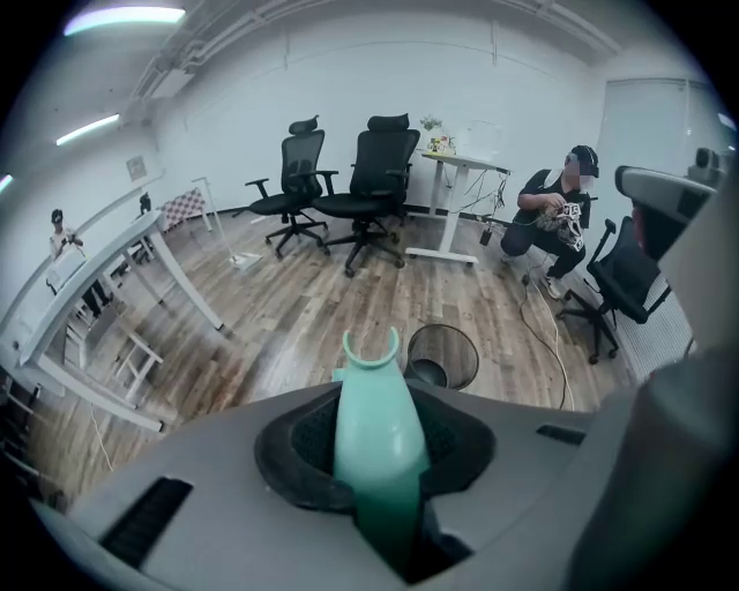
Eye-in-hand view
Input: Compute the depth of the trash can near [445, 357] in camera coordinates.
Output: 0.749 m.
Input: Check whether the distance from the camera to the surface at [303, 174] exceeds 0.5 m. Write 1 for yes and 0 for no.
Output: 1
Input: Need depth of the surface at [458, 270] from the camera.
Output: 1.275 m.
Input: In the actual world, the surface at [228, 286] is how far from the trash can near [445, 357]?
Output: 1.612 m.
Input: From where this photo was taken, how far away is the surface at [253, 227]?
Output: 2.051 m.
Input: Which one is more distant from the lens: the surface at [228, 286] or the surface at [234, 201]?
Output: The surface at [234, 201].
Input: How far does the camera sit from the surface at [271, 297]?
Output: 1.091 m.
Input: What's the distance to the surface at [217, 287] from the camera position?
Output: 1.183 m.
